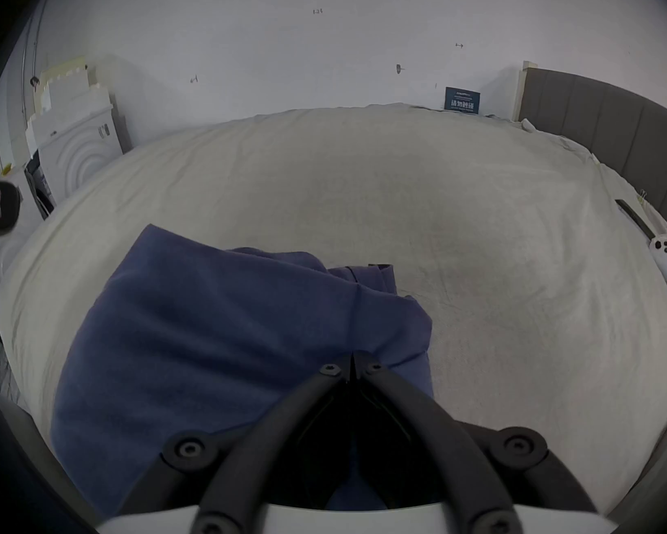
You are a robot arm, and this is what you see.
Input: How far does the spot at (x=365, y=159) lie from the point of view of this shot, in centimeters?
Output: 30.8
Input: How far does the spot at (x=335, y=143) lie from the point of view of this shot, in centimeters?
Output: 37.0
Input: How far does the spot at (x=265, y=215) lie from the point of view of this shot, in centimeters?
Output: 22.7
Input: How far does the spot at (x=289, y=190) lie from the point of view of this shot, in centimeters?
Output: 25.9
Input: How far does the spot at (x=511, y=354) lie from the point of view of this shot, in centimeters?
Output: 11.1
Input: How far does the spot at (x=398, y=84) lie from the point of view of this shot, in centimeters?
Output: 76.9
